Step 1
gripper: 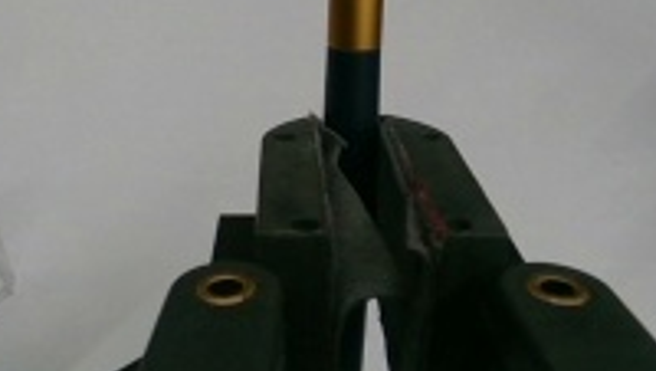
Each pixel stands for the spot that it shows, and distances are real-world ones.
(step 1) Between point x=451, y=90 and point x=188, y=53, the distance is 12.9cm.
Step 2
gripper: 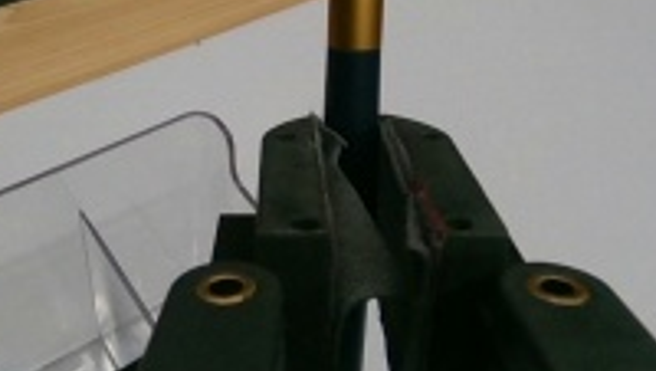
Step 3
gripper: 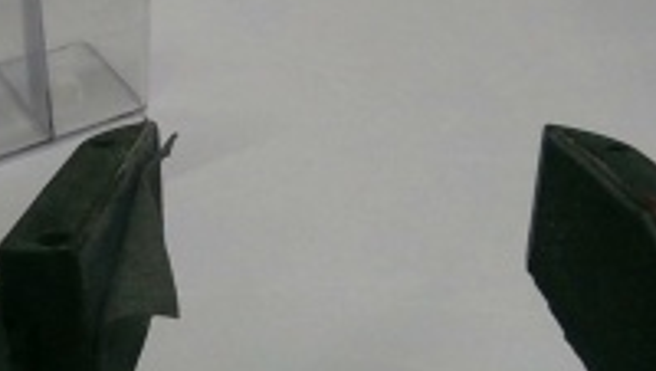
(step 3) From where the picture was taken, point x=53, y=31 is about 23.0cm away.
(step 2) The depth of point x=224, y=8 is 43.1cm.
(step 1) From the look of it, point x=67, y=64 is 31.6cm from the camera.
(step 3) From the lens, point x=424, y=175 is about 28.3cm away.
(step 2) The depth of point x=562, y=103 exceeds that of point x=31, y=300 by 18.0cm.
